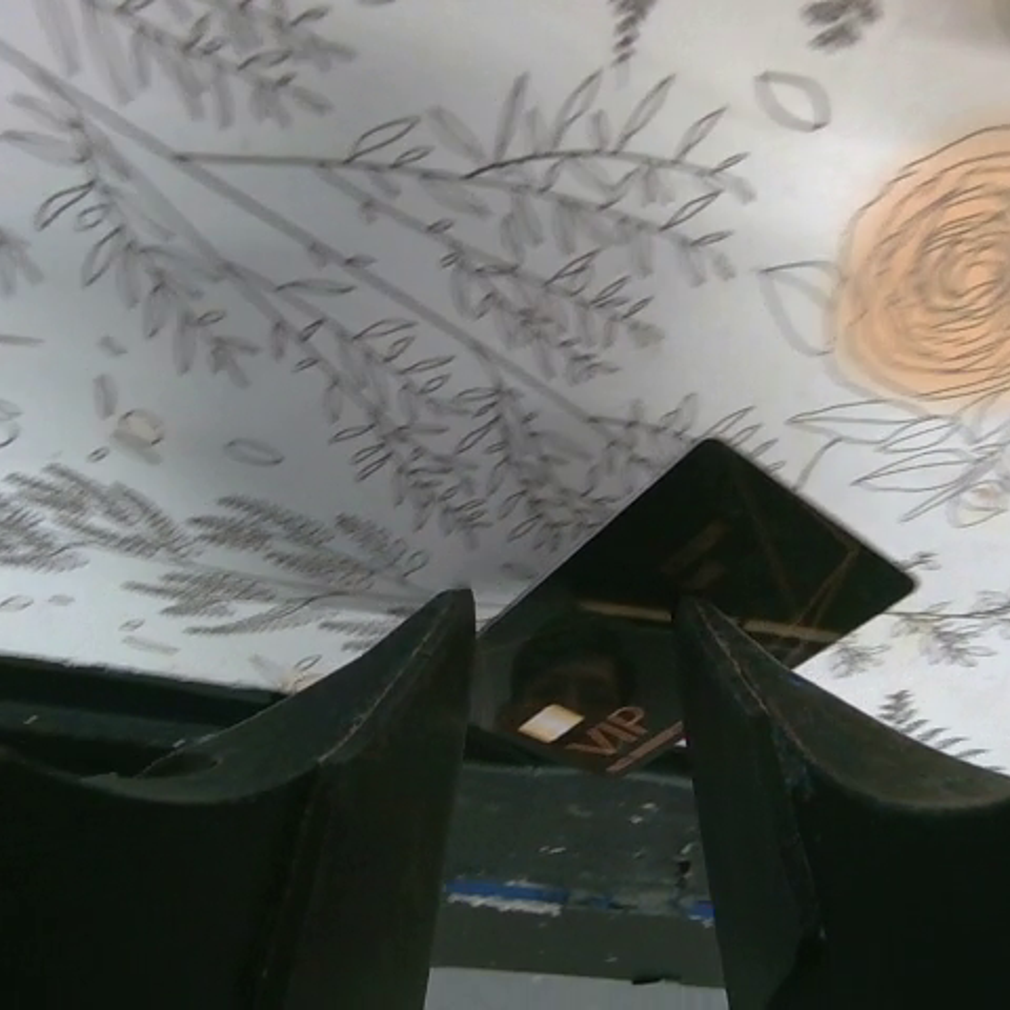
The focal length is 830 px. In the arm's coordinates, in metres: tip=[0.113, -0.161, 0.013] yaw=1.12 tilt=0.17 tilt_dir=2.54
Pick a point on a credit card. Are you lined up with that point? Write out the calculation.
Credit card: pixel (735, 537)
Going straight down, the gripper lands at: (571, 606)
Error right in the image ~ 0.027 m
Error up in the image ~ 0.017 m
Image right, in the arm's axes = (cos(yaw), sin(yaw)) = (cos(1.12), sin(1.12)) = (0.436, 0.900)
Image up, in the arm's axes = (-sin(yaw), cos(yaw)) = (-0.900, 0.436)
Move = error right * image right + error up * image up = 0.027 * (0.436, 0.900) + 0.017 * (-0.900, 0.436) = (-0.004, 0.032) m
New position = tip + move = (0.113, -0.161) + (-0.004, 0.032) = (0.109, -0.129) m
Length of the move = sqrt((-0.004)**2 + 0.032**2) = 0.032 m
Lined up (within 0.02 m)? 0.032 >= 0.02, so no
